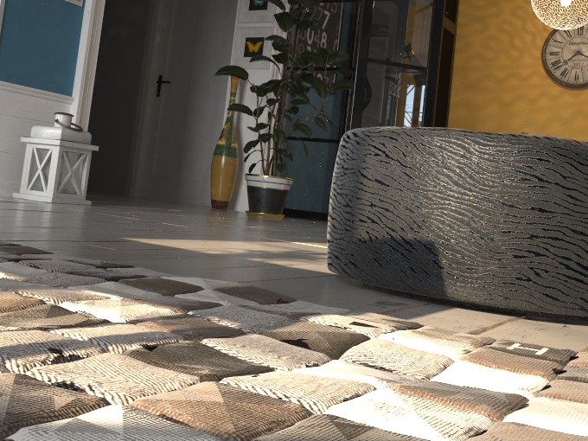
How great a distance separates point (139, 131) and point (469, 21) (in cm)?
379

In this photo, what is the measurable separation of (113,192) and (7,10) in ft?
11.4

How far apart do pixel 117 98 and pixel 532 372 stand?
6.88 m

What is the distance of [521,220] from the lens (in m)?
1.40

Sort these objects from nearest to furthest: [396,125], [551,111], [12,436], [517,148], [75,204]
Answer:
[12,436], [517,148], [75,204], [396,125], [551,111]

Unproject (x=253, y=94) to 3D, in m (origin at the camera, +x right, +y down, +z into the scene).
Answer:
(-0.33, -1.03, 6.23)

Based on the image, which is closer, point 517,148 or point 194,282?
point 194,282

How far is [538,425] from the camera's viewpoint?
0.63m

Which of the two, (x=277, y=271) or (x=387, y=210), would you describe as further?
(x=277, y=271)

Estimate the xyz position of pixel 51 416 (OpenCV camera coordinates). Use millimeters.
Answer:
(-155, 124, 508)

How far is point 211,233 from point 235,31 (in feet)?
12.4

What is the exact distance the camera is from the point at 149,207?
4.89m

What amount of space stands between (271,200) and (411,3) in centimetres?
179

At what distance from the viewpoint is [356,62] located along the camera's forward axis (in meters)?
5.44

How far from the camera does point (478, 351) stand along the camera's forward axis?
0.91m

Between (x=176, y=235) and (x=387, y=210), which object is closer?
(x=387, y=210)

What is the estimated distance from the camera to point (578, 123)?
766 centimetres

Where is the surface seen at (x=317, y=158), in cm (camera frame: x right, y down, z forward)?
(19, -49, 610)

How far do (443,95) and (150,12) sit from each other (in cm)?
319

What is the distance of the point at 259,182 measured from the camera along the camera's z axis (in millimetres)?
5422

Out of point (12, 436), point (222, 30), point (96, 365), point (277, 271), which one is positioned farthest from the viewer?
point (222, 30)

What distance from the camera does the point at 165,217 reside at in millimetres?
3764

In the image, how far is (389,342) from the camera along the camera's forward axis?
0.90 meters
